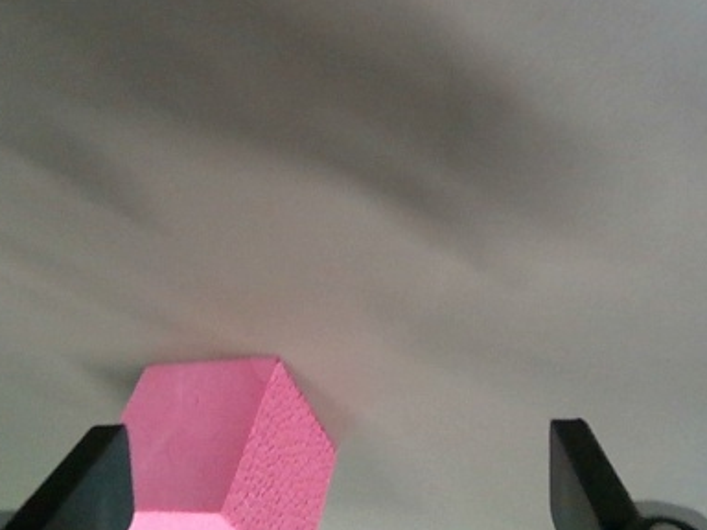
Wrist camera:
Is the pink block at x=231, y=448 within 1.4 in of the gripper's line of approach? True or false?
Answer: false
Forward gap along the gripper's axis between gripper tips and the pink block at x=231, y=448 (inches)? Tell me briefly.
Answer: 2.3 in ahead.
